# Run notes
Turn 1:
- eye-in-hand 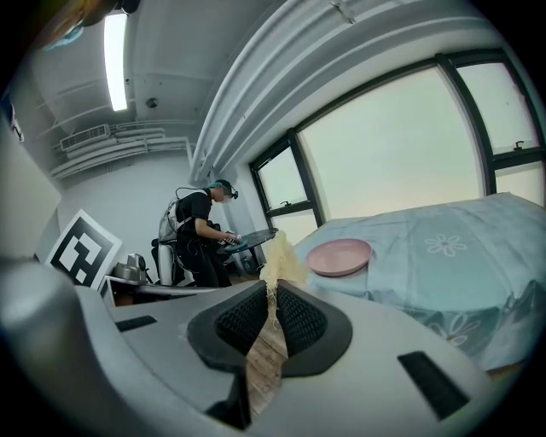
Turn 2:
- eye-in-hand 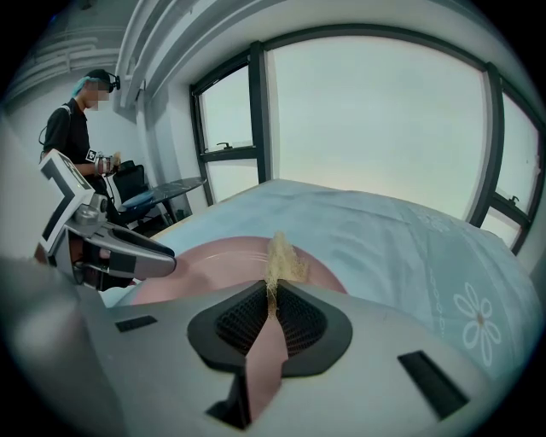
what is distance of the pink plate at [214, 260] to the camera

0.19m

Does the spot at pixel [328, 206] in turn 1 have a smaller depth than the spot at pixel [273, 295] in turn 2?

No

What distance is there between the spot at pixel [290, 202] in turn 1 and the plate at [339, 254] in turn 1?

1.31m

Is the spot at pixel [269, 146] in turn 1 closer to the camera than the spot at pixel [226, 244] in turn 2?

No

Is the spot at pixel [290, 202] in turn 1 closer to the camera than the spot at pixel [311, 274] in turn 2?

No

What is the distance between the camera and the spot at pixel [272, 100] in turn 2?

0.75m

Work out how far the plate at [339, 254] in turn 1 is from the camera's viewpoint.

0.47m

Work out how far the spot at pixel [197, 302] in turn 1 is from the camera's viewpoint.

0.06m

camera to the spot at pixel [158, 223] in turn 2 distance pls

1.73m

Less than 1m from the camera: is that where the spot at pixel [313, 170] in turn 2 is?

Yes

